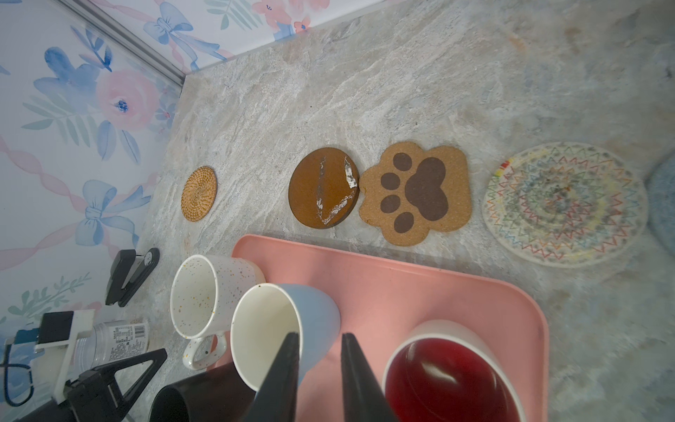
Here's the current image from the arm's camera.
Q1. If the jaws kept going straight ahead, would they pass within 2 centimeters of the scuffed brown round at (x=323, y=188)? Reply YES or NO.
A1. NO

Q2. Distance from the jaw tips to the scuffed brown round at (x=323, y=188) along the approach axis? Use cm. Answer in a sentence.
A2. Measured along the approach axis, the fingertips are short of the scuffed brown round at (x=323, y=188) by 25.2 centimeters.

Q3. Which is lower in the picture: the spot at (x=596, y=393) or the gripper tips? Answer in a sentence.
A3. In the picture, the spot at (x=596, y=393) appears lower than the gripper tips.

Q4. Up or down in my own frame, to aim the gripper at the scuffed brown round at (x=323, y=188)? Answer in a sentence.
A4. In the gripper's frame, pointing straight at the scuffed brown round at (x=323, y=188) requires the gripper to move down.

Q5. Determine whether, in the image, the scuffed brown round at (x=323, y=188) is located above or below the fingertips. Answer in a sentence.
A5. The scuffed brown round at (x=323, y=188) appears above the fingertips in the image.

